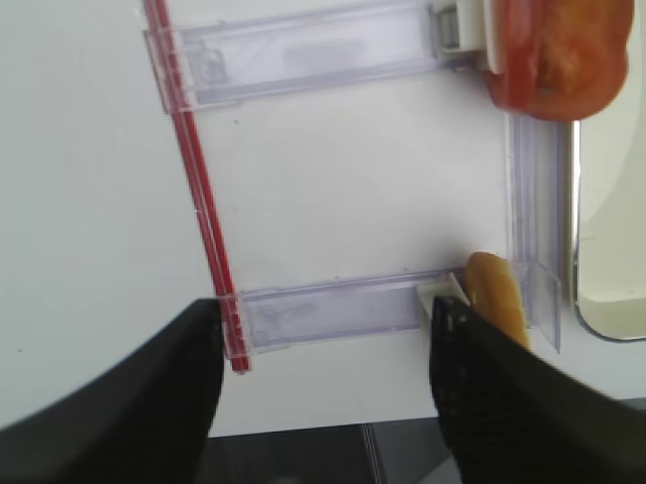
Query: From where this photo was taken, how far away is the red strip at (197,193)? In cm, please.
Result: It's about 26.1 cm away.
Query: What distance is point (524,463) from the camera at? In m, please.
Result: Roughly 0.072 m.
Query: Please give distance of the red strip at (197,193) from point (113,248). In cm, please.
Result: Just about 5.8 cm.
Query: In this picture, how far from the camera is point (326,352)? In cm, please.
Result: 29.3 cm or so.
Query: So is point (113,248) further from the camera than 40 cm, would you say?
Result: no
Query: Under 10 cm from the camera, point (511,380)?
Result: yes
